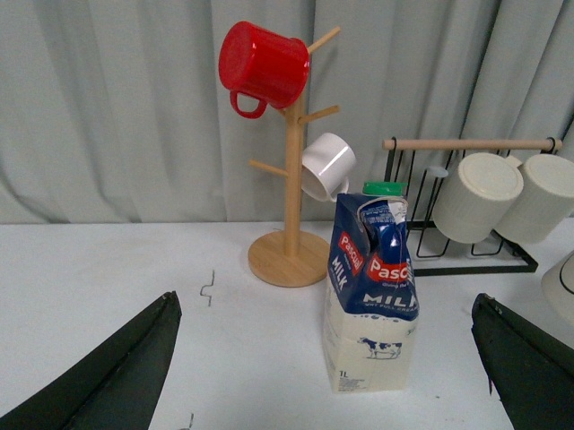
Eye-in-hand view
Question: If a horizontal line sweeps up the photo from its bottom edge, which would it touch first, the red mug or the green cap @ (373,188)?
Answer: the green cap

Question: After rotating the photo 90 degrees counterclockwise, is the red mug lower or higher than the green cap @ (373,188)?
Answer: lower

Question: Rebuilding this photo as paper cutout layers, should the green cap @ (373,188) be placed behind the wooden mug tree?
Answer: no

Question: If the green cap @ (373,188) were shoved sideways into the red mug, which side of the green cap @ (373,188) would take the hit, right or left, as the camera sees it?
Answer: left

